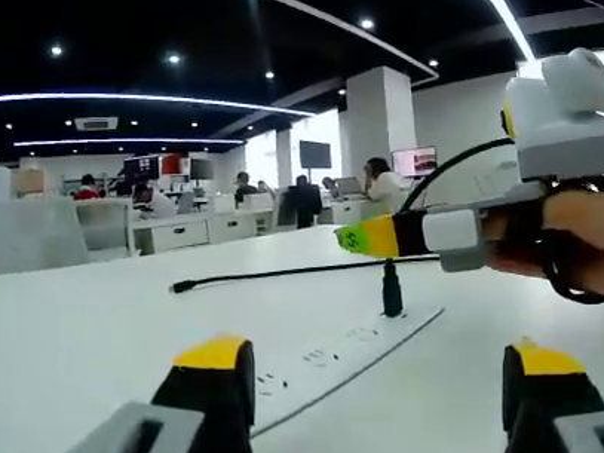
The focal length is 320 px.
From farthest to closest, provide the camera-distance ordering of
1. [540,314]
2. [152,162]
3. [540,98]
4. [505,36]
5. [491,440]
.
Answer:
[152,162], [505,36], [540,314], [540,98], [491,440]

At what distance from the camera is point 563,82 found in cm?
10.6

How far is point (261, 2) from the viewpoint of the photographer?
2630 millimetres

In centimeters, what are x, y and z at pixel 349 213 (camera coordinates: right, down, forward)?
(45.6, -12.8, 298.7)

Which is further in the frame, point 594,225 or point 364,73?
point 364,73

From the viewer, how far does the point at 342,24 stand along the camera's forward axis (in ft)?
9.121

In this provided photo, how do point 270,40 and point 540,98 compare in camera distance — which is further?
point 270,40

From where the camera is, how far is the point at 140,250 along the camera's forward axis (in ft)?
6.068

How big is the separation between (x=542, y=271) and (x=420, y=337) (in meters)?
0.100

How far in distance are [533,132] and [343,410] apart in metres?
0.176

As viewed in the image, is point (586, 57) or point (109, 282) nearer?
point (586, 57)

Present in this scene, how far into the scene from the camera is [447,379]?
151mm

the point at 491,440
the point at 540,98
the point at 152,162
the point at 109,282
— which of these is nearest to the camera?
the point at 491,440

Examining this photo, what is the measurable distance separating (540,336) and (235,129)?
6494 mm

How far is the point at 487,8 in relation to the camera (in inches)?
93.68

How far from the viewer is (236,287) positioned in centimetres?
39.1

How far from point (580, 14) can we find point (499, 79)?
1.846 m

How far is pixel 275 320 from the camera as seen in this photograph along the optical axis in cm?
27.9

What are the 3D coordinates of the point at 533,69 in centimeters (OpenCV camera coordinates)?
(317.0, -220.3, 309.0)

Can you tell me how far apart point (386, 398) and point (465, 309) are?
133 millimetres

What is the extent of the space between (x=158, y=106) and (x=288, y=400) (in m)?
5.871

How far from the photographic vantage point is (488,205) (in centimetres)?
14.2

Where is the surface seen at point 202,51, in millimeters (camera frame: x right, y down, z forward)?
(-1423, -2201, 3513)
